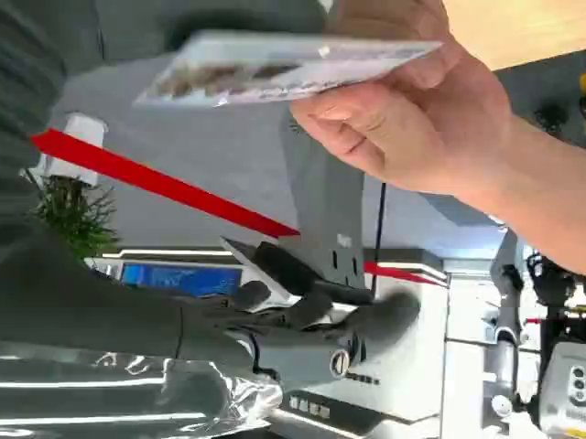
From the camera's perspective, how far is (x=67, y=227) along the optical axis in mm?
2484

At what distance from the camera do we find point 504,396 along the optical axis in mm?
1653

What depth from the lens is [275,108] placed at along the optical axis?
215.1 cm

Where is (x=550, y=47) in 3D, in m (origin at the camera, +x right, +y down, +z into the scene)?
(0.286, -0.192, 0.430)

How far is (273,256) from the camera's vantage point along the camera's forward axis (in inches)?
40.00

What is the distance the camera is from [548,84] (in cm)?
167.7

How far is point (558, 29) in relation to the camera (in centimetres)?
40.5

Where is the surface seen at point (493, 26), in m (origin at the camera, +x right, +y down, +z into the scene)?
(0.214, -0.207, 0.416)

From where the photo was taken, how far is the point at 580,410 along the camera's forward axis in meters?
1.392

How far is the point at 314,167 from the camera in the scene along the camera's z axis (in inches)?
42.55

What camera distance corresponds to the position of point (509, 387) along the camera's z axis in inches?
65.12

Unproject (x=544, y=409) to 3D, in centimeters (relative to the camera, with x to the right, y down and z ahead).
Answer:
(95.7, 72.4, 146.9)
